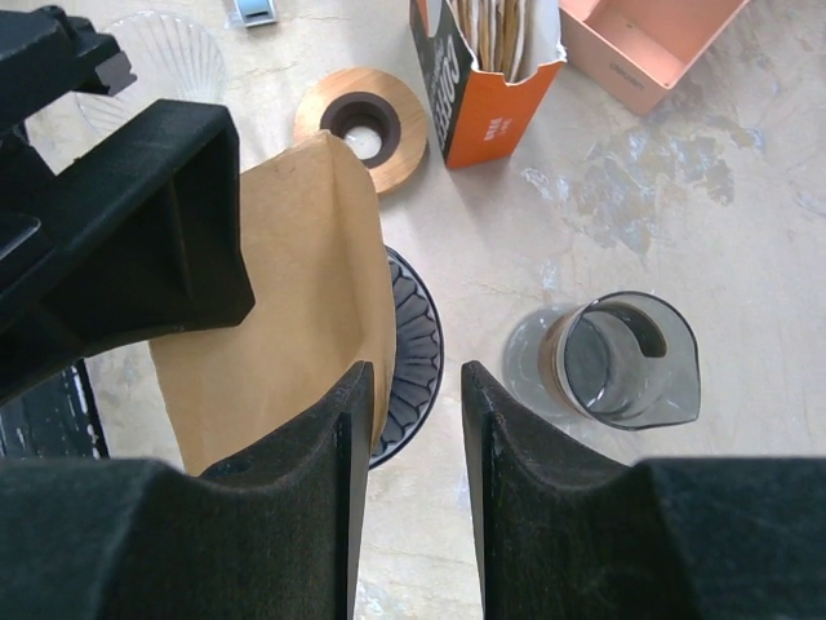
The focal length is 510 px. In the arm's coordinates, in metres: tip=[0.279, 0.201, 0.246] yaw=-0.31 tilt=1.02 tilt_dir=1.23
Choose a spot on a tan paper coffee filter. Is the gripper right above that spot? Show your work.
Tan paper coffee filter: pixel (236, 381)
Where the gripper would land: (414, 372)
Error right in the image ≈ -0.059 m
Error up in the image ≈ -0.003 m
Image right, in the arm's axes = (cos(yaw), sin(yaw)) = (cos(-0.31), sin(-0.31)) = (0.952, -0.305)
Image up, in the arm's axes = (-sin(yaw), cos(yaw)) = (0.305, 0.952)
Move = error right * image right + error up * image up = -0.059 * (0.952, -0.305) + (-0.003) * (0.305, 0.952) = (-0.057, 0.015) m
Goal = tip + move = (0.279, 0.201) + (-0.057, 0.015) = (0.222, 0.216) m
Distance to move = sqrt((-0.057)^2 + 0.015^2) = 0.059 m
Lined up (within 0.02 m)? 0.059 >= 0.02, so no
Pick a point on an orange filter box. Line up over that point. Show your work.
Orange filter box: pixel (483, 113)
Where the gripper would land: (414, 372)
Error right in the image ≈ 0.047 m
Error up in the image ≈ 0.163 m
Image right, in the arm's axes = (cos(yaw), sin(yaw)) = (cos(-0.31), sin(-0.31)) = (0.952, -0.305)
Image up, in the arm's axes = (-sin(yaw), cos(yaw)) = (0.305, 0.952)
Move = error right * image right + error up * image up = 0.047 * (0.952, -0.305) + 0.163 * (0.305, 0.952) = (0.094, 0.141) m
Goal = tip + move = (0.279, 0.201) + (0.094, 0.141) = (0.373, 0.342) m
Distance to move = sqrt(0.094^2 + 0.141^2) = 0.169 m
Lined up already (within 0.02 m)? 0.169 >= 0.02, so no
